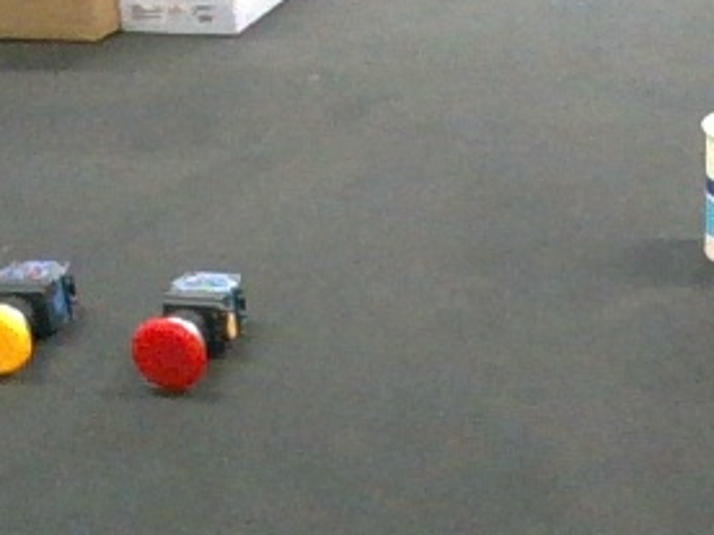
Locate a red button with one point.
(174, 350)

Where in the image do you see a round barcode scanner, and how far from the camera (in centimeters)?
I can't spot any round barcode scanner.

